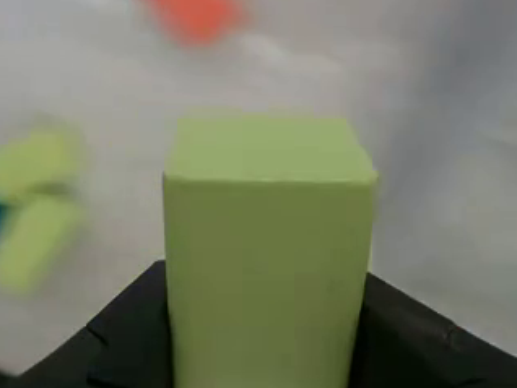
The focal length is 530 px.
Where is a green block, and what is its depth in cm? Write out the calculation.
Pixel: (272, 177)
Opposite edges: (169, 294), (361, 294)
Apparent size = 361 - 169 = 192 px
Physical size: about 2.9 cm
Distance = focal length * physical size / apparent size = 530 * 2.9 / 192 = 8.0 cm
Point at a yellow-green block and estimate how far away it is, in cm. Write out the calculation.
Pixel: (41, 221)
Opposite edges: (3, 221), (54, 258)
Apparent size = sqrt((54 - 3)^2 + (258 - 221)^2) = 63 px
Physical size: about 3.7 cm
Distance = focal length * physical size / apparent size = 530 * 3.7 / 63 = 31.1 cm
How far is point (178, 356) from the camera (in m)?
0.085
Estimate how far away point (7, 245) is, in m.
0.310
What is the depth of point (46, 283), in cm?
35.7
